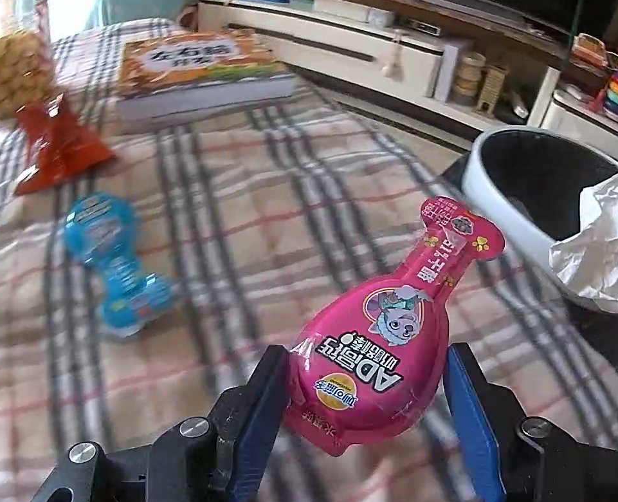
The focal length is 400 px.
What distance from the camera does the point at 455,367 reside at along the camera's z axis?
101 mm

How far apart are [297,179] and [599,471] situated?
21.7 centimetres

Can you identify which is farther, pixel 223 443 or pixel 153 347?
pixel 153 347

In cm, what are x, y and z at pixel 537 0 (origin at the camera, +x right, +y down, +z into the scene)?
(76.0, -88.4, 100.8)

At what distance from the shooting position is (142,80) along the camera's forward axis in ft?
1.026

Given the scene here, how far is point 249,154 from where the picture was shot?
0.264 meters

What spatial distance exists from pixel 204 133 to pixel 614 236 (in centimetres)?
26.4

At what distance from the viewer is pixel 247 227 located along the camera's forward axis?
0.729 feet

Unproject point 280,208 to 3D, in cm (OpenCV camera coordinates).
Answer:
(-1.7, -2.4, 22.9)

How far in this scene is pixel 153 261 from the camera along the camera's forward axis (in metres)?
0.201

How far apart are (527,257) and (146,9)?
1794 millimetres

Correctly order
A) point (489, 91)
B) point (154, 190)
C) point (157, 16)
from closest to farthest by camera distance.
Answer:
point (154, 190), point (489, 91), point (157, 16)

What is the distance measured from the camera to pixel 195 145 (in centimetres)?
26.4

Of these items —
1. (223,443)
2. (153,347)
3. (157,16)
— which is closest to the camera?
(223,443)

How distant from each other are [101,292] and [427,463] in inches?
6.76

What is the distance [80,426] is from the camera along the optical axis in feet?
0.459

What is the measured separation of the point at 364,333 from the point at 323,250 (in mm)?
109

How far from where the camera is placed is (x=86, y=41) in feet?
1.574

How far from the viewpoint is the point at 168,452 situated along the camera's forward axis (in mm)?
69

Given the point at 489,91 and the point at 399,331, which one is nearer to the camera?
the point at 399,331

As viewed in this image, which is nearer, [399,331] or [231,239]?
[399,331]

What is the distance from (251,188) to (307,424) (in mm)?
163

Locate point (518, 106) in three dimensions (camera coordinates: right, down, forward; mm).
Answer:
(760, -545, 1259)
